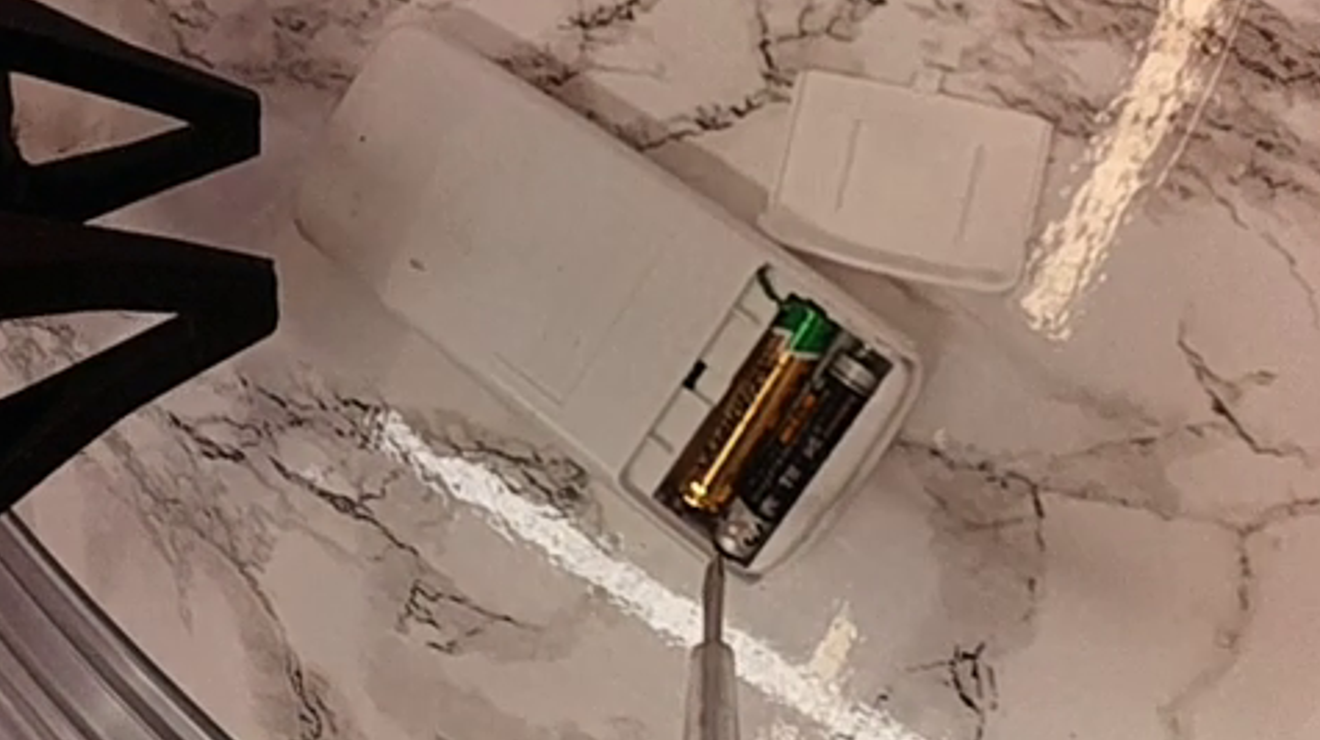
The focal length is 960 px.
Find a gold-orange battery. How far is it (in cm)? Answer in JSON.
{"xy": [777, 370], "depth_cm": 16.5}
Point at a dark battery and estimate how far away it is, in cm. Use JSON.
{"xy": [827, 411], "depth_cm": 16.4}
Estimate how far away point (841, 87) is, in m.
0.171
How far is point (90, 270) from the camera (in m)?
0.128
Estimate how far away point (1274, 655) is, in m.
0.152
